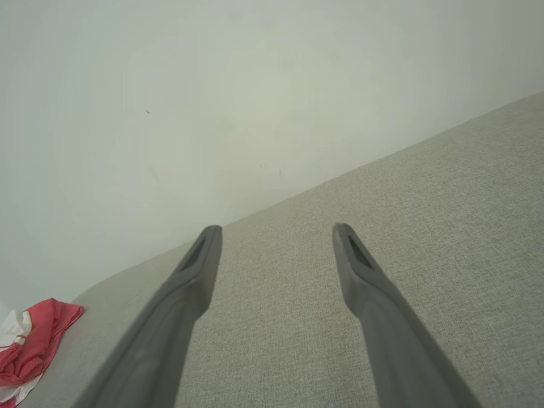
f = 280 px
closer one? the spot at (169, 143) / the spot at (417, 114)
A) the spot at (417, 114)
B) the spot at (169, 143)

A

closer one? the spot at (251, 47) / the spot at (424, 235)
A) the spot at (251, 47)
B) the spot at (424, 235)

B

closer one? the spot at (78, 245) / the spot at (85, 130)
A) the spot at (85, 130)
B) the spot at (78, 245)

A

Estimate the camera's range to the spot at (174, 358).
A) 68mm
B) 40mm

A

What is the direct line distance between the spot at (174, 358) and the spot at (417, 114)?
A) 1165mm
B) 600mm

B

